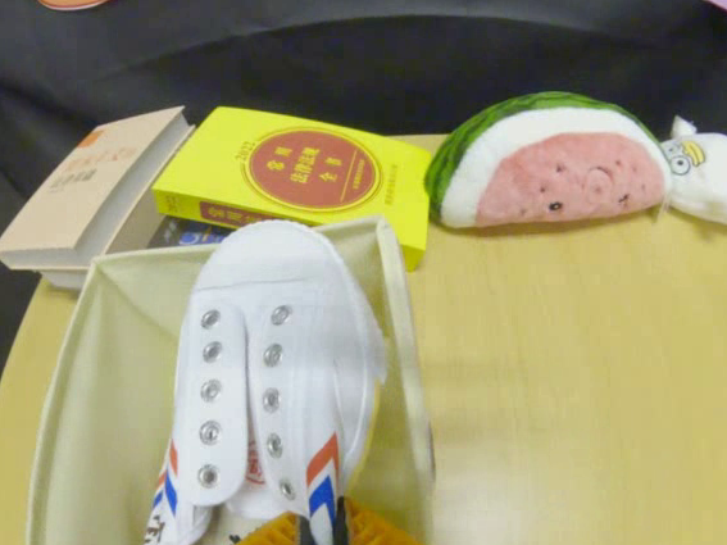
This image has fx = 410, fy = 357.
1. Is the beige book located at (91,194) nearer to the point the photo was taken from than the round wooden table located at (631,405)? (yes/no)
No
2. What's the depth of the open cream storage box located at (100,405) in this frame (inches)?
Depth: 7.7 inches.
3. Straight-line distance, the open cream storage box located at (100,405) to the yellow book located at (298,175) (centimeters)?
Close to 27.5 centimeters.
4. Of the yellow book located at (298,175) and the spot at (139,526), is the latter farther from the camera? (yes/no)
No
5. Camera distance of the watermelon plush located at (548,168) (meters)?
Depth: 0.335 meters.
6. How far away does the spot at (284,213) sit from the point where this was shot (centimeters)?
Approximately 33.8 centimeters.
